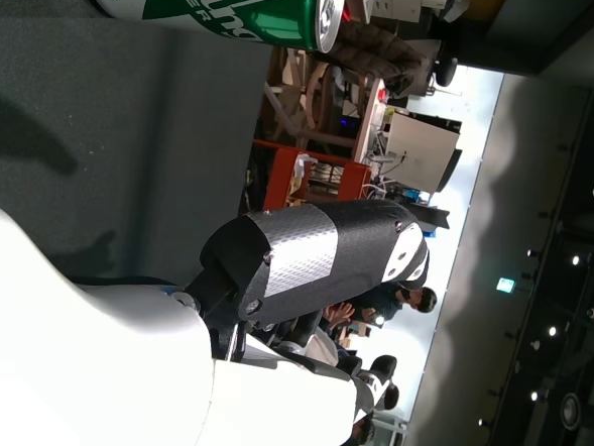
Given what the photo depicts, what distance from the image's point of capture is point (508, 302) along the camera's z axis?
487.3 cm

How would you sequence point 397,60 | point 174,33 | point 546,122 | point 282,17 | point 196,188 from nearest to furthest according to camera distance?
point 282,17, point 174,33, point 196,188, point 397,60, point 546,122

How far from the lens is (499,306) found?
4.897m

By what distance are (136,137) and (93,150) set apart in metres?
0.042

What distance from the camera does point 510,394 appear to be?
4.706m

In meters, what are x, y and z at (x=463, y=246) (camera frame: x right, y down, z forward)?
(2.123, 0.303, 4.979)

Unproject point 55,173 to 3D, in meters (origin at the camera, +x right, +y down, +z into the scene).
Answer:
(-0.135, -0.028, 0.225)

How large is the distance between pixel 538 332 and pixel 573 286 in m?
0.702

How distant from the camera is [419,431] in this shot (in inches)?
203.42

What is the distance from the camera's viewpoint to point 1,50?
0.180 metres

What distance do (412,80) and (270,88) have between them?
798mm

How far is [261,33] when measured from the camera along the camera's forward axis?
0.200m

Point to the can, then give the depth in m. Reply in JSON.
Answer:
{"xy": [241, 8], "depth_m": 0.190}

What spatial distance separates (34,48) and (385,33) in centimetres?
207.4

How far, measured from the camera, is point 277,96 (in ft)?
7.534

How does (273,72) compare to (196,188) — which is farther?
(273,72)

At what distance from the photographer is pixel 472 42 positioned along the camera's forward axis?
4.741 m
